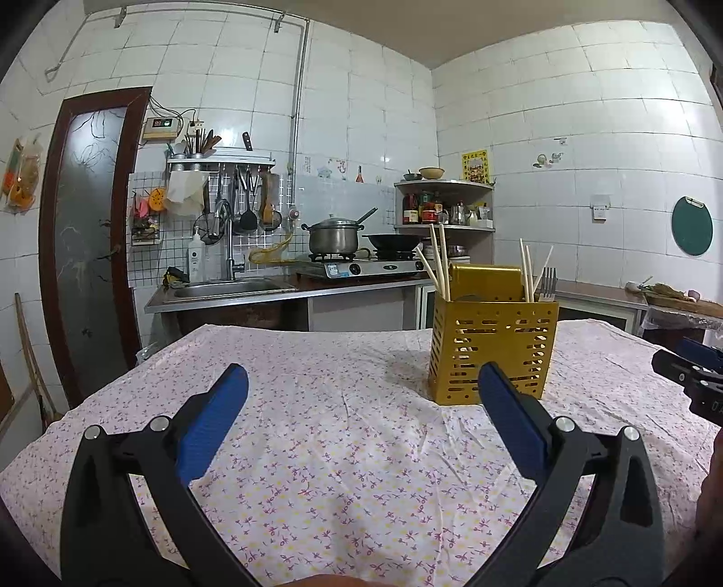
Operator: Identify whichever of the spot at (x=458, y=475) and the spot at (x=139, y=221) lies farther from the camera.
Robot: spot at (x=139, y=221)
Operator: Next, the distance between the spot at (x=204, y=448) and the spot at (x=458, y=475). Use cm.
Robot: 21.3
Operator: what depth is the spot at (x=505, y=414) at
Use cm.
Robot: 8.2
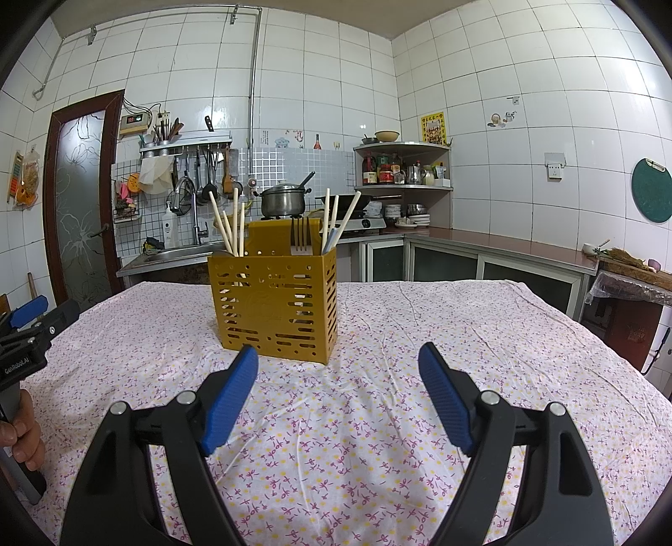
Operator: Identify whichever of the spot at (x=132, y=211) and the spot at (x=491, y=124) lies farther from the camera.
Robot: spot at (x=491, y=124)
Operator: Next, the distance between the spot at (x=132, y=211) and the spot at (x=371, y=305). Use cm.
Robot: 142.0
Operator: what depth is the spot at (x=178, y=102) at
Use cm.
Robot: 116.7
